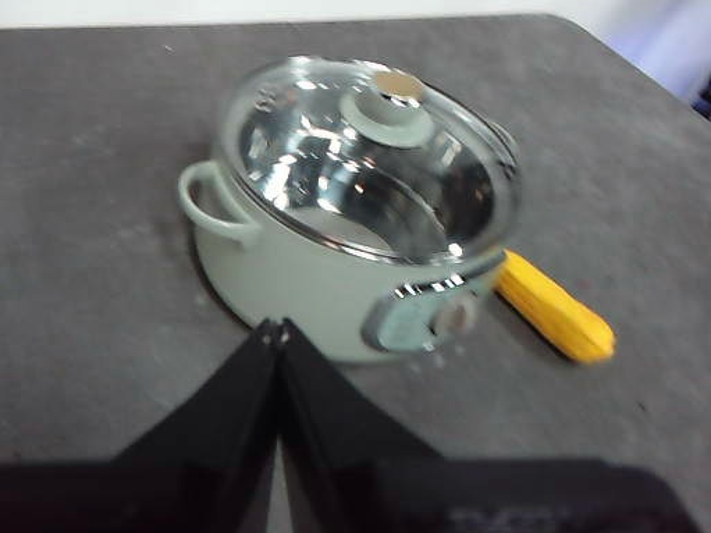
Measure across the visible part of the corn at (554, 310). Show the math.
Real size ≈ 4.3 cm
Edge pixels: (538, 332), (568, 292)
Size in the image = √((568 - 538)² + (332 - 292)²) = 50 px
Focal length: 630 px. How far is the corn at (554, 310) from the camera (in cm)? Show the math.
Distance from the camera = focal length × real size / size in the image = 630 × 4.3 / 50 = 54.2 cm
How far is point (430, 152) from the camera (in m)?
0.55
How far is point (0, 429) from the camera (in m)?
0.41
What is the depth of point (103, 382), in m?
0.45
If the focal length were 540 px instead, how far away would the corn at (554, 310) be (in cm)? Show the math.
Distance from the camera = focal length × real size / size in the image = 540 × 4.3 / 50 = 46.4 cm
